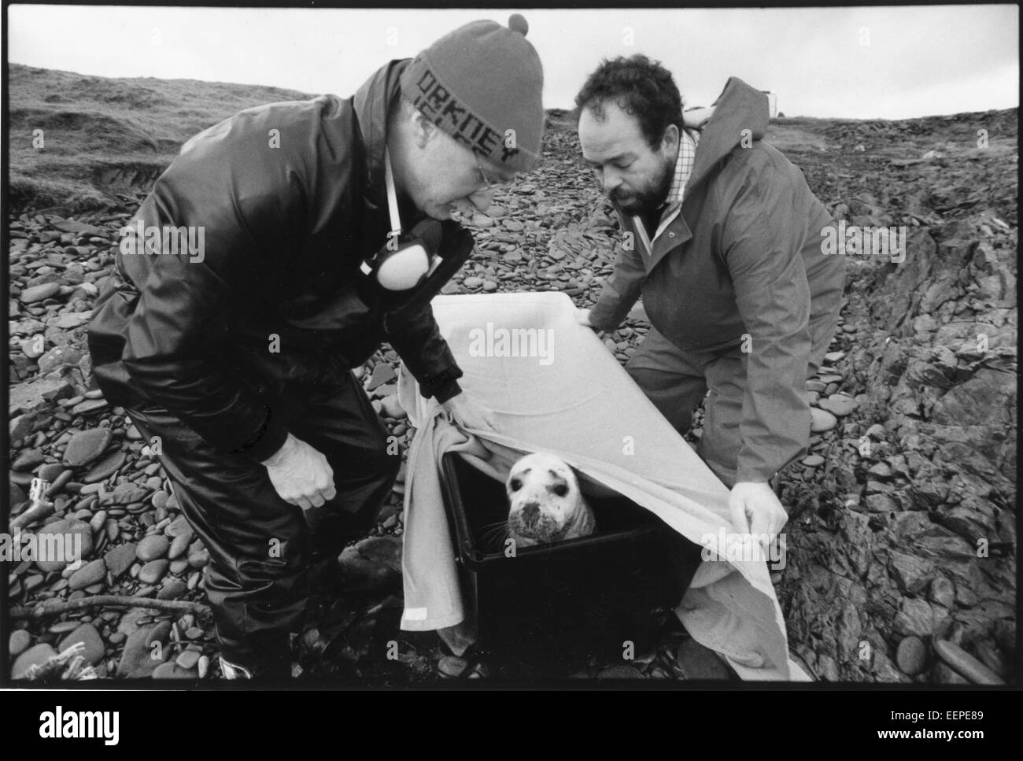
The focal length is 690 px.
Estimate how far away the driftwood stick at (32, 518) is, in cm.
182.0
